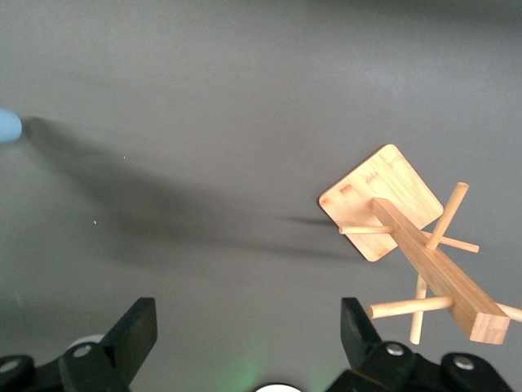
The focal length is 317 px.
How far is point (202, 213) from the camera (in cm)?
60.1
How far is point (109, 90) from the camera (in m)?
0.56
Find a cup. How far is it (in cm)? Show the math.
Location: (7, 127)
Edges: (11, 111), (11, 142)
Size in pixels = 142 - 111 = 31 px
Physical size ~ 5.7 cm
Depth = focal length * physical size / size in pixels = 317 * 5.7 / 31 = 58.3 cm
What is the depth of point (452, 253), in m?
0.57
